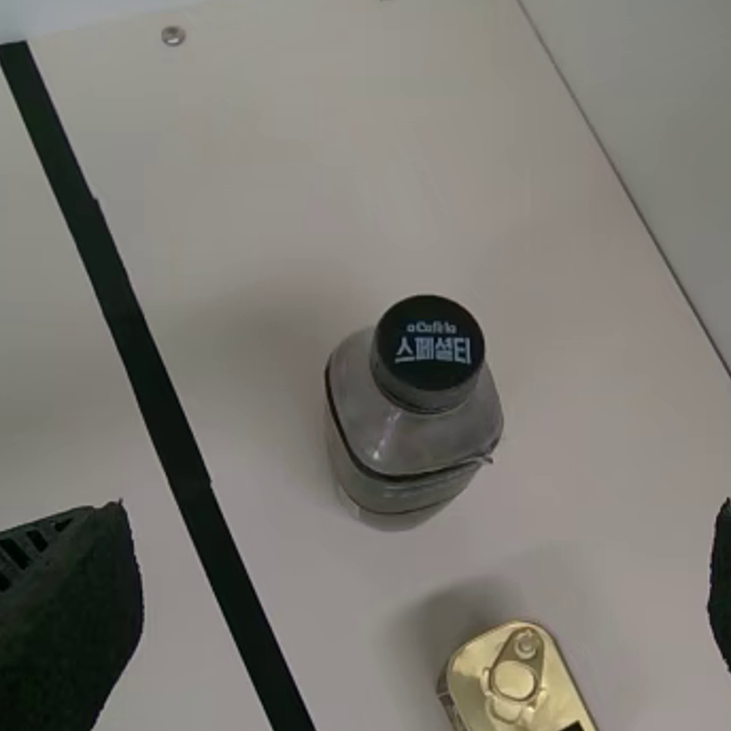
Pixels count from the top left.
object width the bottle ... 0.07 meters
